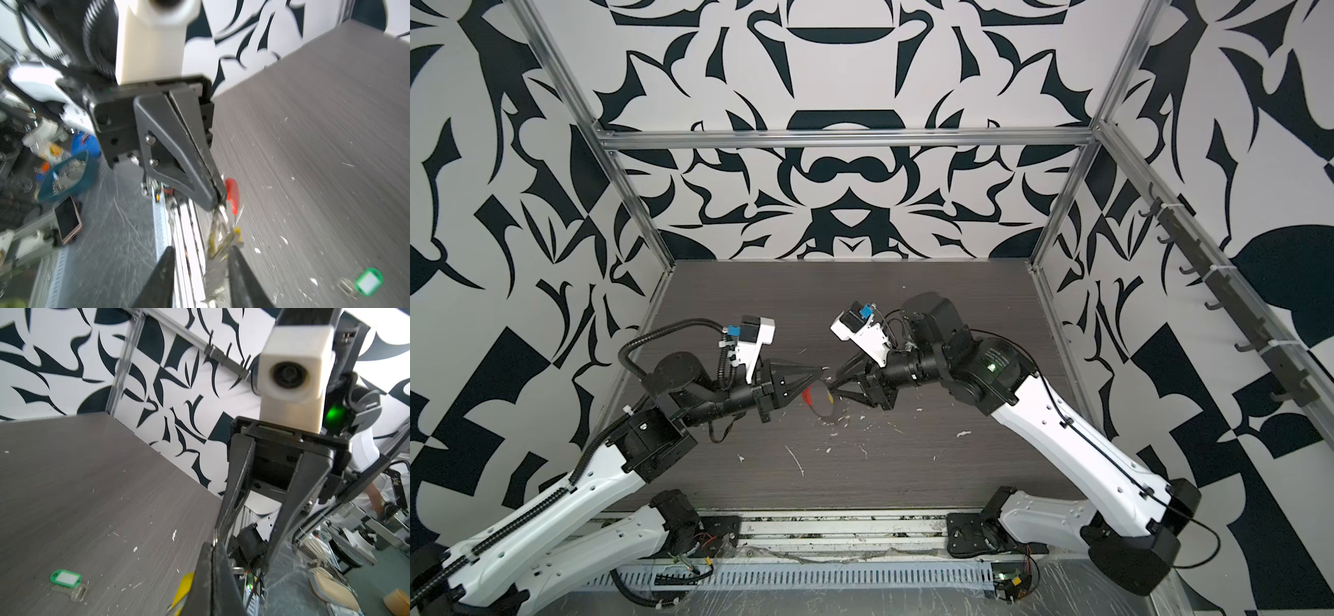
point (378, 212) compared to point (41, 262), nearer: Point (378, 212)
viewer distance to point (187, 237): 17.3 inches
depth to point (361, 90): 18.3 inches
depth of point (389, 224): 12.5 inches
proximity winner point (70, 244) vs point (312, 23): Point (70, 244)
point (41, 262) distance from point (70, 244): 5.1 inches
